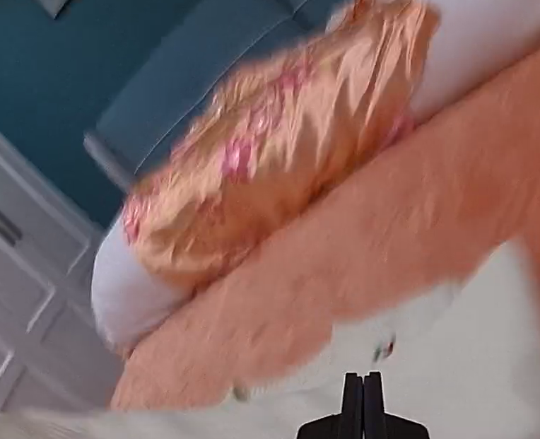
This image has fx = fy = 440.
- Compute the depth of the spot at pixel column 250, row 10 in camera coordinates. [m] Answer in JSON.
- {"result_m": 1.53}
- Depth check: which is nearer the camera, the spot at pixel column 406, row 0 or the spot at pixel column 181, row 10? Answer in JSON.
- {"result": "spot at pixel column 406, row 0"}
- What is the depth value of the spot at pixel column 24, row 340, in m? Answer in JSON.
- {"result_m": 1.46}
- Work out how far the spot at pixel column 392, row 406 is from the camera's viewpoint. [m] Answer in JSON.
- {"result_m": 0.26}
